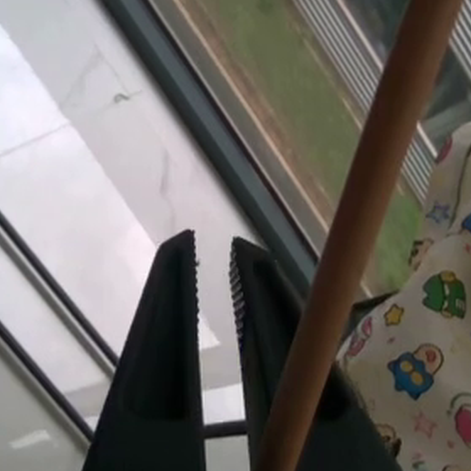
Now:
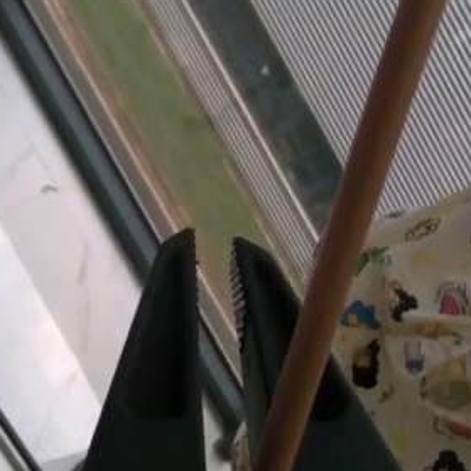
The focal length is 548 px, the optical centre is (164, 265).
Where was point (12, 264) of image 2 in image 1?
[92, 181]
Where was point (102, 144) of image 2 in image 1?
[172, 40]
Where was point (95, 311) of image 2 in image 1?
[180, 222]
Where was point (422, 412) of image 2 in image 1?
out of view
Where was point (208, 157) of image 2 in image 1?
[291, 41]
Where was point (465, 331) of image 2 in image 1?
out of view
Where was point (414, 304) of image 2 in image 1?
out of view
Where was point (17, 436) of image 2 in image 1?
[115, 352]
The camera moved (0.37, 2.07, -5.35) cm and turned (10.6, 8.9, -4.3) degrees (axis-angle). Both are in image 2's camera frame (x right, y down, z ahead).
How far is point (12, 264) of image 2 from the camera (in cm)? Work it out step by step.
Same point in image 1: (92, 181)
Lens distortion: small
Corrected for the turn = (92, 181) rotated by (-10.6, -8.9, 4.3) degrees = (7, 274)
Disparity in y = 274 − 264 = 10 px
Pixels from centre = 274 − 265 = 9 px
Depth = (focal length × move down − pixels from centre × move ahead) ÷ disparity = (548 × 2.07 − 9 × (-5.35)) ÷ 10 = (1134.36 − (-48.15)) ÷ 10 = 1182.51 ÷ 10 = 118.3 cm
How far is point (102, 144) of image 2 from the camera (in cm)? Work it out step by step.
Same point in image 1: (172, 40)
Lens distortion: small
Corrected for the turn = (172, 40) rotated by (-10.6, -8.9, 4.3) degrees = (101, 148)
Disparity in y = 148 − 144 = 4 px, too small to triangulate
Estimated depth ≈ 147.6 cm
